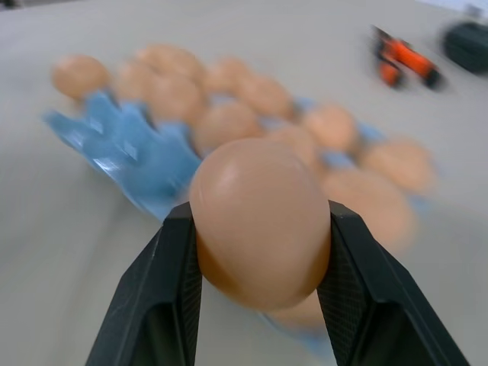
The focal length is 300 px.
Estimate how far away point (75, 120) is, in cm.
23.7
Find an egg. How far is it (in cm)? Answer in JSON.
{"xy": [261, 211], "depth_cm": 7.1}
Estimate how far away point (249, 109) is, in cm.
19.9
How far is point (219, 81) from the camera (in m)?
0.241
